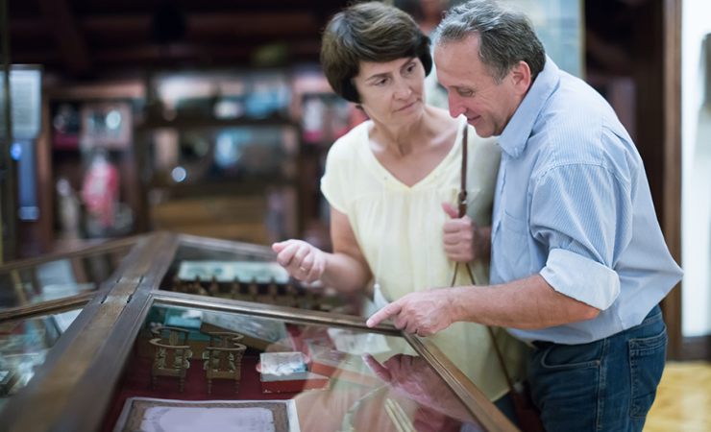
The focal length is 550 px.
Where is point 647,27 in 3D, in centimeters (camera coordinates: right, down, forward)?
(211, -137, 398)

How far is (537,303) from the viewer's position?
1114mm

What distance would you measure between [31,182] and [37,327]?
7.75m

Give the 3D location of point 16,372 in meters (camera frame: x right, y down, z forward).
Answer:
(-0.57, 0.27, 0.93)

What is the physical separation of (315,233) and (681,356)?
4.22 metres

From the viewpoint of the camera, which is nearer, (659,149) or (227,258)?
(227,258)

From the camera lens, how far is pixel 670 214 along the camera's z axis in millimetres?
3746

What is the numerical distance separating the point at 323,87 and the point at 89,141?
11.4ft

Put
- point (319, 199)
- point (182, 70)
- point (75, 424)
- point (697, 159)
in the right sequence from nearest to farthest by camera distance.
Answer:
point (75, 424) < point (697, 159) < point (182, 70) < point (319, 199)

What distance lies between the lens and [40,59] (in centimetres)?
730

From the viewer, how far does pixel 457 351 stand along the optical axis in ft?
4.97

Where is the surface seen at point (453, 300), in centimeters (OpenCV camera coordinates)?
(21, 19, 120)

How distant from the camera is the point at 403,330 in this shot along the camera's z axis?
4.16 feet

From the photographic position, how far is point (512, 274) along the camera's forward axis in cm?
129

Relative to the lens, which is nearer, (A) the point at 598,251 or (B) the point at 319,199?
(A) the point at 598,251

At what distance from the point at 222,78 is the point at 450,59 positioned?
14.0ft

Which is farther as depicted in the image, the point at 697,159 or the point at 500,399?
the point at 697,159

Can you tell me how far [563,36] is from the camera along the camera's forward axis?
263 cm

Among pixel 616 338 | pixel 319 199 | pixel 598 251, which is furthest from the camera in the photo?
pixel 319 199

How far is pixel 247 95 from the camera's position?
512cm

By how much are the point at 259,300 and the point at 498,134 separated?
2.72 ft

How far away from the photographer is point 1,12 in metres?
2.51

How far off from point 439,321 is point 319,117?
6333mm
